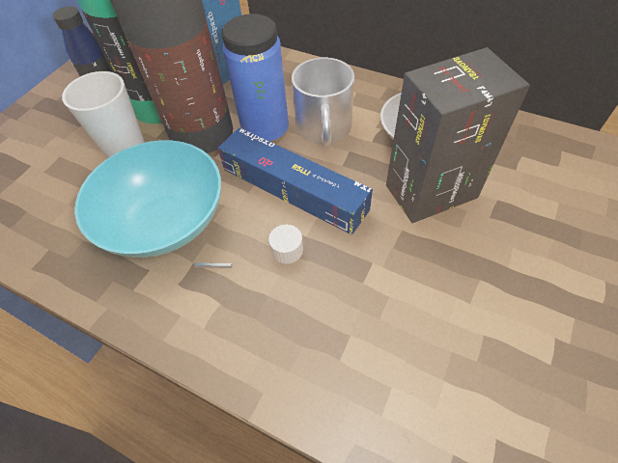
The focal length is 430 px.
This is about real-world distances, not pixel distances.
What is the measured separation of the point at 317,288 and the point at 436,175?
169 mm

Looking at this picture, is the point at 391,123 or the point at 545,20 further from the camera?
the point at 545,20

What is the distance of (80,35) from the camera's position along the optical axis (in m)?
0.530

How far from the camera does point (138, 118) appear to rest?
0.607 meters

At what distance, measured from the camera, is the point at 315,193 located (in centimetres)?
47.2

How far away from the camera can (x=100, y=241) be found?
45.5 centimetres

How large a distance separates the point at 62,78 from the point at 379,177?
525 mm

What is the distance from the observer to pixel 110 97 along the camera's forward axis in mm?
523

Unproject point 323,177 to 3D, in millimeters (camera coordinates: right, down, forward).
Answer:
(16, -62, 485)

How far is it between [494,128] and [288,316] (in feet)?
0.894

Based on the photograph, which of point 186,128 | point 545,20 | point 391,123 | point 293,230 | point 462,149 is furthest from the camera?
point 545,20

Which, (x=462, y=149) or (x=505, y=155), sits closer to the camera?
(x=462, y=149)

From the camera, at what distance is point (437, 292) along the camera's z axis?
0.444 meters

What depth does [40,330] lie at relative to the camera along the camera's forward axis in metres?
1.050

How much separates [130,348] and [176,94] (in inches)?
11.06

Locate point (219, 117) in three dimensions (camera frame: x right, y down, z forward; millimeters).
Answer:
(-113, -145, 543)

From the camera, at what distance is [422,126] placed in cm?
39.6

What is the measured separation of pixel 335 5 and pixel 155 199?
71.9 centimetres

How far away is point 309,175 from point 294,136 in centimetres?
11.5

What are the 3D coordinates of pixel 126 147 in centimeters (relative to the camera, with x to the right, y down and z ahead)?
(-22.2, -10.3, 52.4)

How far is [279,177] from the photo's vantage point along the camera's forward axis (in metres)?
0.487

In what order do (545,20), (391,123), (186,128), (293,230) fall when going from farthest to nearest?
(545,20) → (391,123) → (186,128) → (293,230)
